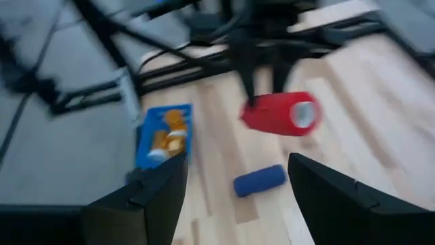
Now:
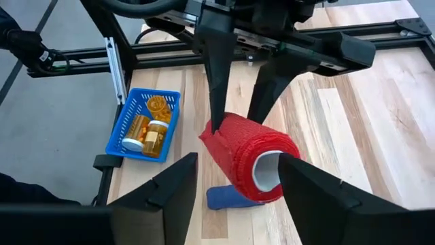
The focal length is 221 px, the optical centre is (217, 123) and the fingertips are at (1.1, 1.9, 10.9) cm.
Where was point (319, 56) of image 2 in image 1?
[310, 45]
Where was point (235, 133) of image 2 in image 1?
[270, 101]
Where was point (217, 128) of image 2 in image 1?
[252, 106]
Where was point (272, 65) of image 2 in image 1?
[280, 56]
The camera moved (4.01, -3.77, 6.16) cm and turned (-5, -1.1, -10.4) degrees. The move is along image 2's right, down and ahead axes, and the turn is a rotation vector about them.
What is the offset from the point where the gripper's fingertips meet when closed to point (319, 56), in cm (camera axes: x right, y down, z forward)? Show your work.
In image 1: (310, 45)
Lens distortion: small, but the shift is too small to rely on once the turn is undone
Estimated depth ~ 16.7 cm
Right of the camera = (x - centre x) * depth / focal length = (319 - 217) * 16.7 / 221 = 7.7 cm
Down from the camera = (y - centre y) * depth / focal length = (56 - 123) * 16.7 / 221 = -5.1 cm
From the fingertips = (right, down, depth) - fingertips = (7.7, -5.1, 16.7) - (1.1, 1.9, 10.9) = (6.6, -7.0, 5.8) cm
Between the fingers? no
